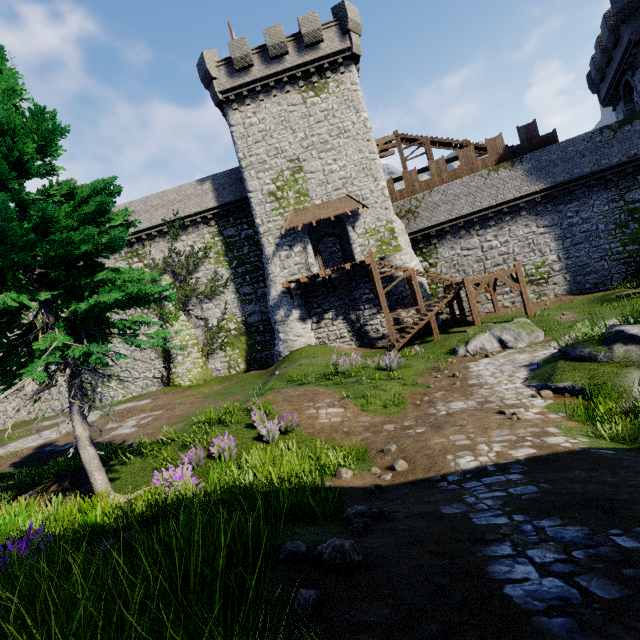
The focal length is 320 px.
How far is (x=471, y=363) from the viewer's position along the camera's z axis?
44.8ft

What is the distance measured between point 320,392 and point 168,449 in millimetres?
5340

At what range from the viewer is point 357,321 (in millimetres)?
23312

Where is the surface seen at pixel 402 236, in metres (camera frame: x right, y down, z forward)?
(5.96, -6.03, 23.11)

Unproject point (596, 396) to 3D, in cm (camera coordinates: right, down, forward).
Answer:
(624, 173, 723)

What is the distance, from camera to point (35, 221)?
6148mm

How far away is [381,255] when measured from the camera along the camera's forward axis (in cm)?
2288

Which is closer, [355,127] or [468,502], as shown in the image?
[468,502]

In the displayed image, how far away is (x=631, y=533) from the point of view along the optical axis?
2574 millimetres

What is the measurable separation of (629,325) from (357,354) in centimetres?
1304

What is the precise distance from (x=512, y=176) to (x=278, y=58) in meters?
18.2

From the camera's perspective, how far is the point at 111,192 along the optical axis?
8406mm

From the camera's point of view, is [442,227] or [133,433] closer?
[133,433]

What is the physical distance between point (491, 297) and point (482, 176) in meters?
8.60

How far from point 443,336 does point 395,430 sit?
41.2 ft

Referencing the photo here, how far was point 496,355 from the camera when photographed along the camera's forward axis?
13.9m

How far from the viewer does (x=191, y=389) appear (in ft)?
80.0

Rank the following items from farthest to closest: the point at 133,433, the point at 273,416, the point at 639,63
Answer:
the point at 639,63, the point at 133,433, the point at 273,416

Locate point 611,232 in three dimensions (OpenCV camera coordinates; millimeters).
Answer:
(19158, -5751, 21031)

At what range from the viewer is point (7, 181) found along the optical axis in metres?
6.66

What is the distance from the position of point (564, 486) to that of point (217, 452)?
25.8 ft

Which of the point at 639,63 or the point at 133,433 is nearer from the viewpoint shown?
the point at 133,433

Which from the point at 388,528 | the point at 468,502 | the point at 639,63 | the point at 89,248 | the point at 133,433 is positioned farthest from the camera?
the point at 639,63
